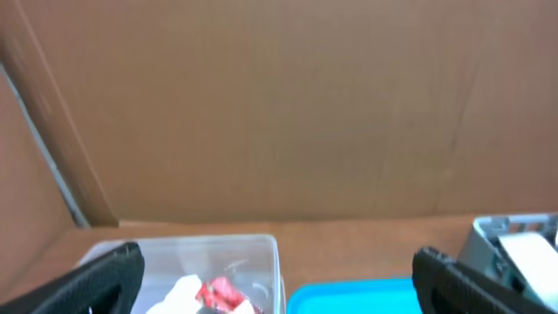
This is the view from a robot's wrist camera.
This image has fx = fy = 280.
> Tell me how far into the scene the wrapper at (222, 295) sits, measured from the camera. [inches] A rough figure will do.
18 in
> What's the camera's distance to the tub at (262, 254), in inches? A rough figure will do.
19 in
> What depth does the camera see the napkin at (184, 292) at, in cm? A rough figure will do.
48 cm
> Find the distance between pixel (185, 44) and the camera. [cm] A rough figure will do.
50 cm
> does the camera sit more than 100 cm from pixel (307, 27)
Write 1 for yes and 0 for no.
0
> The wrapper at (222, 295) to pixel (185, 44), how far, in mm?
435 mm
